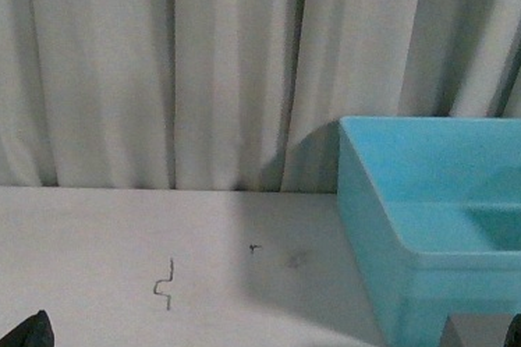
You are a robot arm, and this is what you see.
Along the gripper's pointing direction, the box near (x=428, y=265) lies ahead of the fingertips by 9 inches.
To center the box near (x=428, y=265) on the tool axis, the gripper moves 5 inches right and 6 inches down.
